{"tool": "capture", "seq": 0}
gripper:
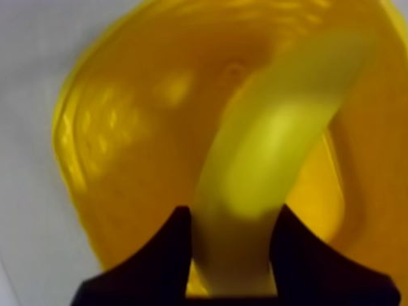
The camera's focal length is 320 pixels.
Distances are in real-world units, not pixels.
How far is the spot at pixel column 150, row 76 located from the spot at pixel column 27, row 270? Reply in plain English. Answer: The distance of the spot at pixel column 150, row 76 from the spot at pixel column 27, row 270 is about 30.0cm.
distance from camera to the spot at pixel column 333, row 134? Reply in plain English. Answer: From the viewpoint of this photo, the spot at pixel column 333, row 134 is 22.2cm away.
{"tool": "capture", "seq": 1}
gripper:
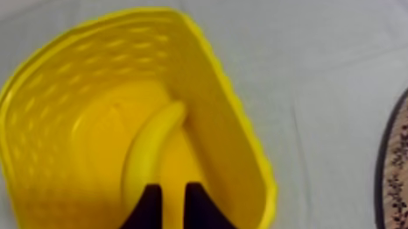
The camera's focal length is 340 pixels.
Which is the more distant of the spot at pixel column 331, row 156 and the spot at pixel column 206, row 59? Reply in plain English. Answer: Of the spot at pixel column 331, row 156 and the spot at pixel column 206, row 59, the more remote from the camera is the spot at pixel column 331, row 156.
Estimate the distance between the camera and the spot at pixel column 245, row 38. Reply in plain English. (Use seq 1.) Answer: The camera depth at the spot at pixel column 245, row 38 is 39.4cm.
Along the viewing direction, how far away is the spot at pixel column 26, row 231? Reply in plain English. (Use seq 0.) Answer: From the lens, the spot at pixel column 26, row 231 is about 32.1cm away.
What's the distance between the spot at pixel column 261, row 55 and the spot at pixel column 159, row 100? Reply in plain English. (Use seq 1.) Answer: From the spot at pixel column 261, row 55 to the spot at pixel column 159, row 100 it is 12.9cm.
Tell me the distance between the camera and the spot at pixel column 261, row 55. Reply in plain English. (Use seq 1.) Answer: The spot at pixel column 261, row 55 sits 38.6cm from the camera.
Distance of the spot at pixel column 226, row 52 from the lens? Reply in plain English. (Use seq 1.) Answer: The camera depth at the spot at pixel column 226, row 52 is 39.0cm.
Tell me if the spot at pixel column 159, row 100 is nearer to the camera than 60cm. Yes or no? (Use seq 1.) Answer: yes
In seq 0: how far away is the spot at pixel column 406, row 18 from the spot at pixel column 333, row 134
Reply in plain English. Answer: The spot at pixel column 333, row 134 and the spot at pixel column 406, row 18 are 12.1cm apart.
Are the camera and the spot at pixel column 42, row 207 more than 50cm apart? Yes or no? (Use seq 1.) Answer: no
